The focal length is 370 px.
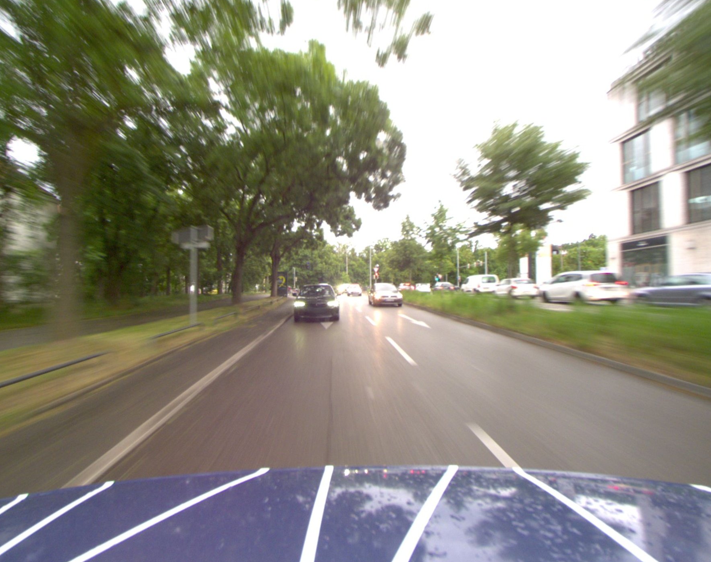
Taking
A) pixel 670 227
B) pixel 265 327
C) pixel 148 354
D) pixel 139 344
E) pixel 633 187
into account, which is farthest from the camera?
pixel 633 187

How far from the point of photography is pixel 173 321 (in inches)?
509

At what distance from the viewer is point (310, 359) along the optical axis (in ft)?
25.4

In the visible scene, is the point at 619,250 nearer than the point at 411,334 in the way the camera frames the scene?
No

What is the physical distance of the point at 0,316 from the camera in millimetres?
11003

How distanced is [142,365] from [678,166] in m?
31.7

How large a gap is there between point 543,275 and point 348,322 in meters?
37.5

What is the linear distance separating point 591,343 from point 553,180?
6.23 meters

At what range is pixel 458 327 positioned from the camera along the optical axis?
12704 millimetres

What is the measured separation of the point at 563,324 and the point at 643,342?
58.6 inches

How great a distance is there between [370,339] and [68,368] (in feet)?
22.5

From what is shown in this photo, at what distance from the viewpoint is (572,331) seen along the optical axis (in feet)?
27.9

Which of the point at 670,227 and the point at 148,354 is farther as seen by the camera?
the point at 670,227

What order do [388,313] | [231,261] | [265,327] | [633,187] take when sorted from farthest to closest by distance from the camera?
1. [231,261]
2. [633,187]
3. [388,313]
4. [265,327]

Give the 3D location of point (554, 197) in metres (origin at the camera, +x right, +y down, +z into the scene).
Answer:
(5.90, -2.50, 11.49)

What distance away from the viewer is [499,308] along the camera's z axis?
1317 cm

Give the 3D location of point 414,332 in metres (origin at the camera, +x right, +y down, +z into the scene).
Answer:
(1.77, 1.60, 11.48)

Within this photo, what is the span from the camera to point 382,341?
386 inches

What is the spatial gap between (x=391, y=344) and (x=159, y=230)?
14612 mm

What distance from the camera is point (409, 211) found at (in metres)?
30.5

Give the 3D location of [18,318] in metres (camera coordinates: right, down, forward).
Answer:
(-10.39, 1.14, 10.53)

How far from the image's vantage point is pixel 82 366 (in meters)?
5.61
